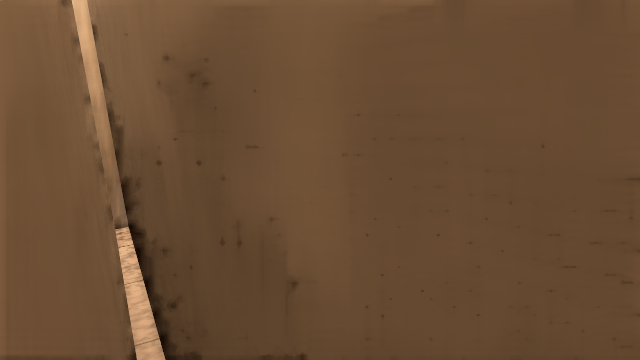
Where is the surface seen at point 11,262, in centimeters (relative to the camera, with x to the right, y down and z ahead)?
(-4.6, 1.2, 7.1)

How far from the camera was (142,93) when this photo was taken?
684 mm

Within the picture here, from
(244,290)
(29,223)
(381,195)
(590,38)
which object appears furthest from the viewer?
(244,290)

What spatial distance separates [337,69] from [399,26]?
33mm

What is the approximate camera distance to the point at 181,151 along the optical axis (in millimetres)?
439

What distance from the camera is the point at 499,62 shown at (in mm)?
83

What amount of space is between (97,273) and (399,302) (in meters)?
0.215

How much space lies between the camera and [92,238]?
29.6 centimetres

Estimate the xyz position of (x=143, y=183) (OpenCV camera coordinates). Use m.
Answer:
(-0.370, 0.007, 1.002)

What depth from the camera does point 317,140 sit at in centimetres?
15.9

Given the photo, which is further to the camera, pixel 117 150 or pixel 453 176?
pixel 117 150

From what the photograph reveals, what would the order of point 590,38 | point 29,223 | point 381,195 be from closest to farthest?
point 590,38, point 29,223, point 381,195

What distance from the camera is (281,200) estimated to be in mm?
203

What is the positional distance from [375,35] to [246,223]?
0.553 ft

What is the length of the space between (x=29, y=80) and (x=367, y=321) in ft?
0.395

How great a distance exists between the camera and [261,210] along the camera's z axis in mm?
234

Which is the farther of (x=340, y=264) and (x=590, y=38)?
(x=340, y=264)

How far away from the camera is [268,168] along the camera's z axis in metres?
0.212

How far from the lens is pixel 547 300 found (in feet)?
0.271

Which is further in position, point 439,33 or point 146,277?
point 146,277

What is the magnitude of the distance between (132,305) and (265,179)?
1903mm

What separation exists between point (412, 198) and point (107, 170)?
3.158m

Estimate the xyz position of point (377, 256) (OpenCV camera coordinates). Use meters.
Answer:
(0.016, 0.022, 0.135)
